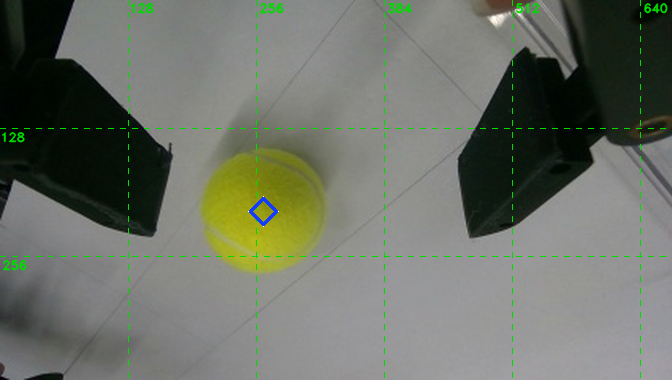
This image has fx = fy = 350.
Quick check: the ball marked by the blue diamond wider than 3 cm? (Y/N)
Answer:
Y
